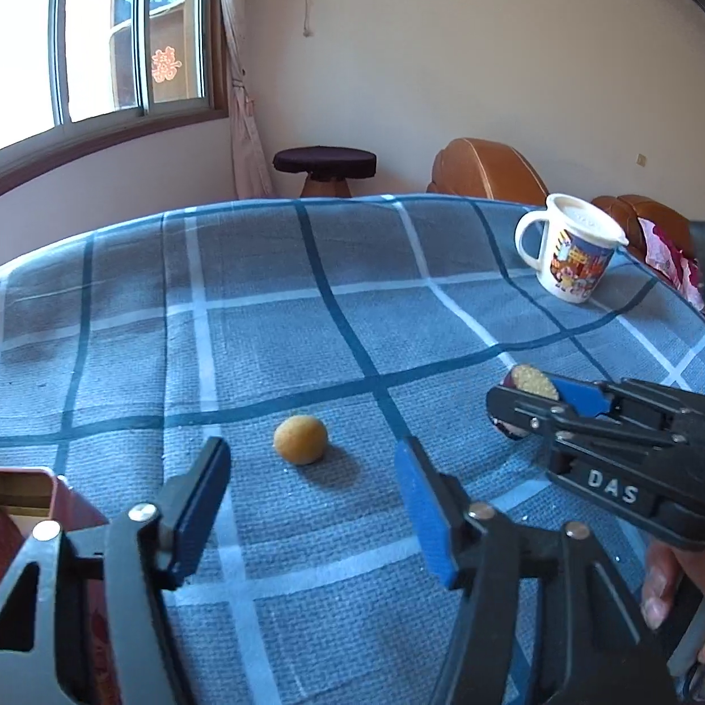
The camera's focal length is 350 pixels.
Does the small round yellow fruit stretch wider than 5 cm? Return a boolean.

false

